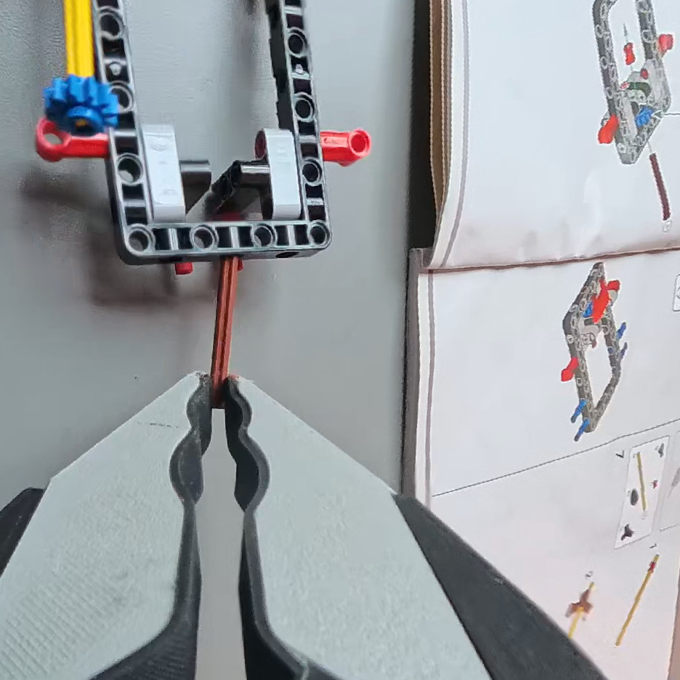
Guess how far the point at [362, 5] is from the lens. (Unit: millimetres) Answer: ~199 mm.
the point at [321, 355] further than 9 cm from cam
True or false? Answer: True.
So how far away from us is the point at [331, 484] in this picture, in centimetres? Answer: ~9.7 cm.
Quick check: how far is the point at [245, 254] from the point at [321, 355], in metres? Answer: ~0.058 m.
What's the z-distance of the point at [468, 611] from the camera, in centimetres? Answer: ~7.6 cm.
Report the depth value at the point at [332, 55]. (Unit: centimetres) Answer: ~19.4 cm.
